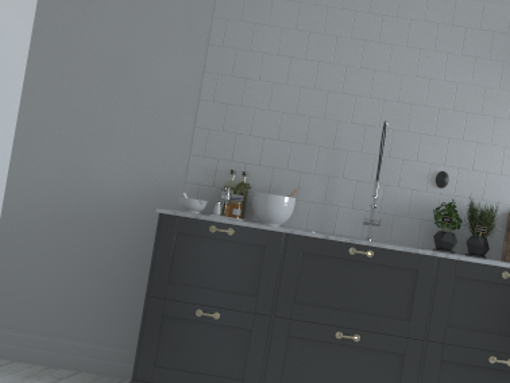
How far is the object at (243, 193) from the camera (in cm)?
703.8
